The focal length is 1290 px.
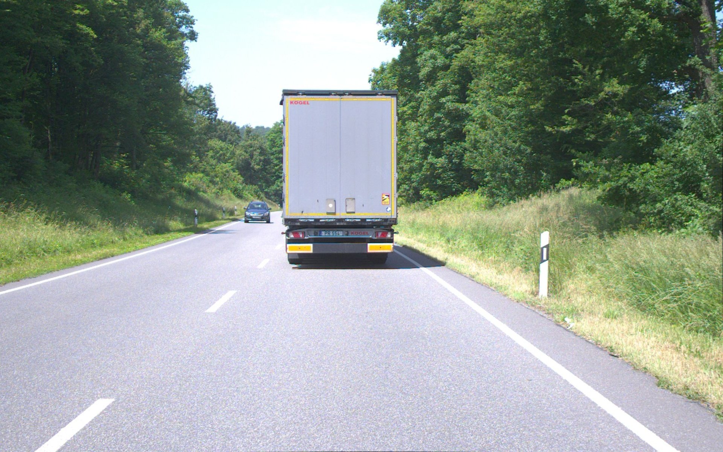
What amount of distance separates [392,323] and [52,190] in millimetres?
48445

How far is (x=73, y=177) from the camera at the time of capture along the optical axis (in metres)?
72.4

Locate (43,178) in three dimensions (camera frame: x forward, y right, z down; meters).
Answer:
(64.41, -15.77, -2.14)

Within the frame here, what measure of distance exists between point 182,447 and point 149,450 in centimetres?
23

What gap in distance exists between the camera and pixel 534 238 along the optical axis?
1294 inches

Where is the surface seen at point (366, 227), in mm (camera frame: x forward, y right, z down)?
(31190, 188, 147)

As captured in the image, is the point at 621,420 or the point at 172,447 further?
the point at 621,420

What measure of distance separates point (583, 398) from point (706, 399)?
3.06 ft

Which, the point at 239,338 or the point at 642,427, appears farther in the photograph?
the point at 239,338

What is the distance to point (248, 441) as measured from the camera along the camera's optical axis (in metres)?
8.25

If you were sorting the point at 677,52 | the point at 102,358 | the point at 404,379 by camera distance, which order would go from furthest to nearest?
the point at 677,52, the point at 102,358, the point at 404,379

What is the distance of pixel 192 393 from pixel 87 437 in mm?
1927

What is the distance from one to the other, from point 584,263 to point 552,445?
655 inches

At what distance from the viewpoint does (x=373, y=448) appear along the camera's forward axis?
8.00 metres

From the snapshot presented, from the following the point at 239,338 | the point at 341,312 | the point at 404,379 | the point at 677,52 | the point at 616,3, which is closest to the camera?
the point at 404,379

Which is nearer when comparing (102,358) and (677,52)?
(102,358)

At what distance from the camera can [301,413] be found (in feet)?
30.4

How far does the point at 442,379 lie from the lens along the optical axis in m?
11.1

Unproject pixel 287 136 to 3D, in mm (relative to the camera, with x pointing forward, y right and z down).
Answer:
(28013, -1557, -1824)

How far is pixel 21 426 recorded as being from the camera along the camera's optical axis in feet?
28.7

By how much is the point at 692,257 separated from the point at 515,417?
7.53m

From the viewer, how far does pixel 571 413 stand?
9.33 meters

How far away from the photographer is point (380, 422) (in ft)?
29.4
